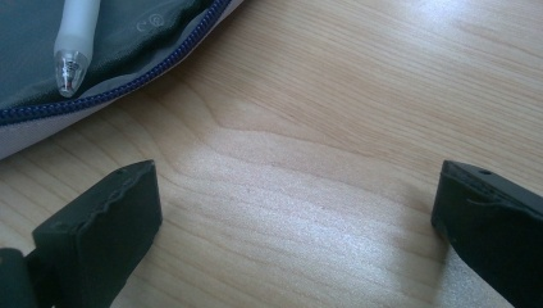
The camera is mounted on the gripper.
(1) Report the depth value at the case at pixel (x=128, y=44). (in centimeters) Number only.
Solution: 10.8
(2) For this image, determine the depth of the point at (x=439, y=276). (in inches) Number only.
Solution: 3.4
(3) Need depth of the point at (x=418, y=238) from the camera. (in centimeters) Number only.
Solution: 9.2
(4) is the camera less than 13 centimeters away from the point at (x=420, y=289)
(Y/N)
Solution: Y.
